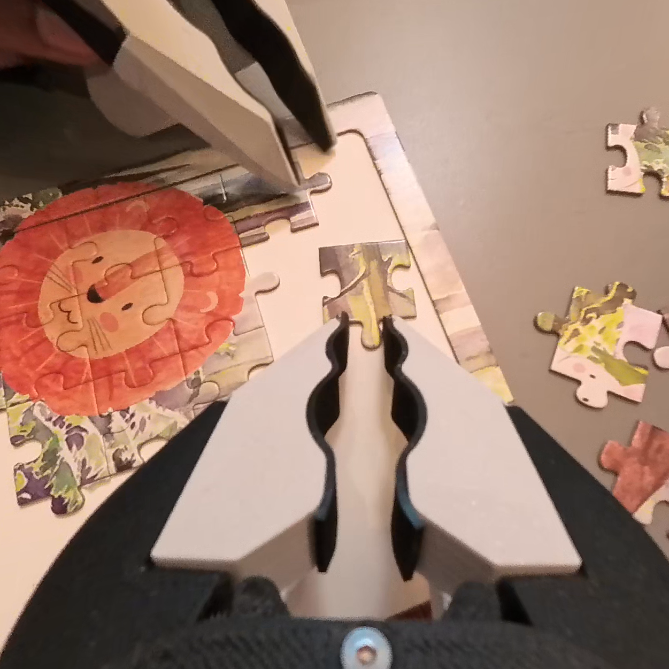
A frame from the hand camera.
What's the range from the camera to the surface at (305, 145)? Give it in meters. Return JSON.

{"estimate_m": 0.181}

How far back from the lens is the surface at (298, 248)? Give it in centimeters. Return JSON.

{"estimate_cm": 16.8}

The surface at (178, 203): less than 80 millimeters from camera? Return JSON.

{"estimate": false}

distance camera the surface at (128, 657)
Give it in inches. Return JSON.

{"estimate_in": 2.1}

